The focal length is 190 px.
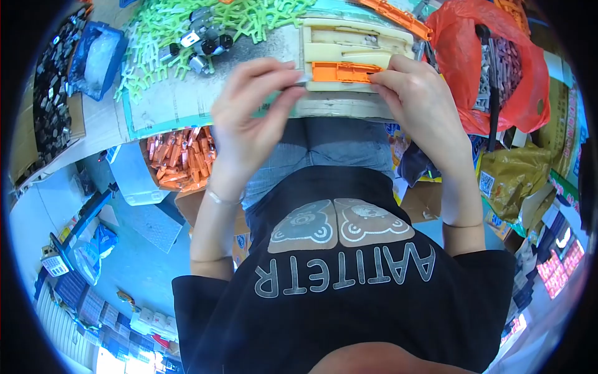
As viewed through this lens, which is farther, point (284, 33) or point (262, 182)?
point (262, 182)

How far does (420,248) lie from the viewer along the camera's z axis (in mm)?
172

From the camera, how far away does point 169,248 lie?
1.064 metres

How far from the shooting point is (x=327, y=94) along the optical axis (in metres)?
0.216

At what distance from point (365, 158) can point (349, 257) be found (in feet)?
0.703

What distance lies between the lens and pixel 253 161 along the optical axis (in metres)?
0.175

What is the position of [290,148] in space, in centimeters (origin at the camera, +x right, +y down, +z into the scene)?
(-2.3, -7.2, 35.4)

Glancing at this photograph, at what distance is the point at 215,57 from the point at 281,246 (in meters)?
0.239

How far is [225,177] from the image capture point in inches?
7.43

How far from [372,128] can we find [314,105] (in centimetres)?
16.7

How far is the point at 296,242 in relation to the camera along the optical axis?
0.201 metres

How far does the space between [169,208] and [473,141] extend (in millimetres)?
1454

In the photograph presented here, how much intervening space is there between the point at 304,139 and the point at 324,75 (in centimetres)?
22.0

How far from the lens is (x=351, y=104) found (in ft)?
0.738

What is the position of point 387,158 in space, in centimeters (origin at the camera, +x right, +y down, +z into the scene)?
(17.7, -5.9, 36.8)

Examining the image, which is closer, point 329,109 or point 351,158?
point 329,109

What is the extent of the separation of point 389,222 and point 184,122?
29.1 cm

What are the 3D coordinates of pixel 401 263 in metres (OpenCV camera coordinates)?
(0.105, 0.081, 0.173)

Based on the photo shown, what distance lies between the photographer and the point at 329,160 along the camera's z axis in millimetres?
368

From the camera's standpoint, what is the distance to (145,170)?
65.1 cm
